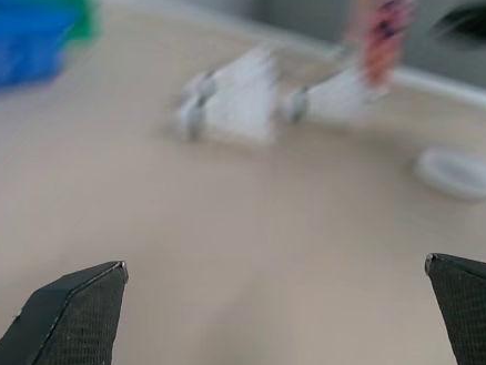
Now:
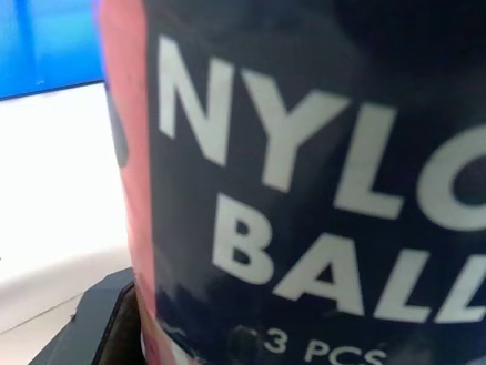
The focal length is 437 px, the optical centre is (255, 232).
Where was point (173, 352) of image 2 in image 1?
out of view
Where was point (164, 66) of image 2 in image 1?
out of view
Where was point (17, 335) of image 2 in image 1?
out of view
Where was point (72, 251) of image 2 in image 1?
out of view
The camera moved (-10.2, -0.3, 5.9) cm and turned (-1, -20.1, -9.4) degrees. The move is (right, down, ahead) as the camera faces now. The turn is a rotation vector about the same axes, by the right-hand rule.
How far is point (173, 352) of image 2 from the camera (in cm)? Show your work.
Same point in image 1: out of view, so can't triangulate
Depth by eye ≈ 6.0 cm
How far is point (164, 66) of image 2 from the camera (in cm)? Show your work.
Same point in image 1: out of view, so can't triangulate
Depth by eye ≈ 4.6 cm
